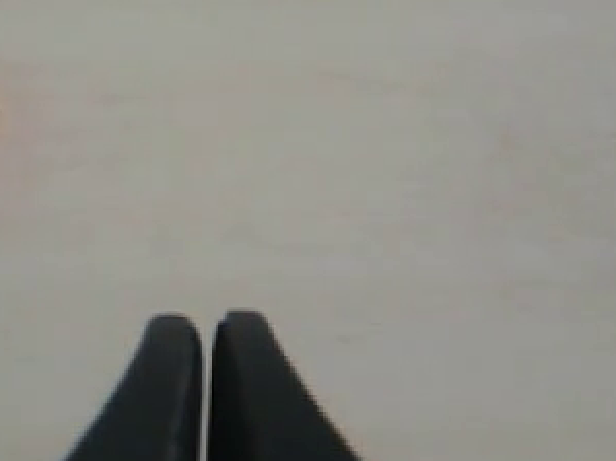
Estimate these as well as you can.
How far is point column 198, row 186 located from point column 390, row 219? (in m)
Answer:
0.078 m
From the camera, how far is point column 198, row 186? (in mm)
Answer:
410 mm
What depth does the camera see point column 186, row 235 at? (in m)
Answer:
0.388 m
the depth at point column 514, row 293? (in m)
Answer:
0.367 m
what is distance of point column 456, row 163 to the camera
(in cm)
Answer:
42.0 cm
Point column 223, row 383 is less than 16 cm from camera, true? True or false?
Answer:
true
